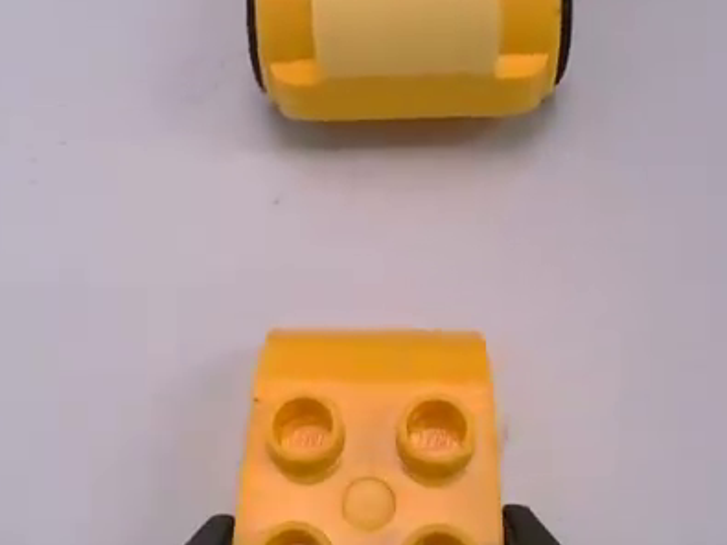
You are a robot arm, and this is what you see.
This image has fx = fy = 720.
In camera coordinates, point column 140, row 468 has a depth of 4.4 in.
In this image, the depth of point column 148, row 319 is roughly 5.0 in.
Point column 324, row 21 sits 4.9 in from the camera.
The picture puts point column 288, row 122 at a depth of 6.0 in.
Point column 438, row 111 sits 5.3 in from the camera.
The distance of point column 140, row 468 from point column 288, row 122 is about 3.0 in.
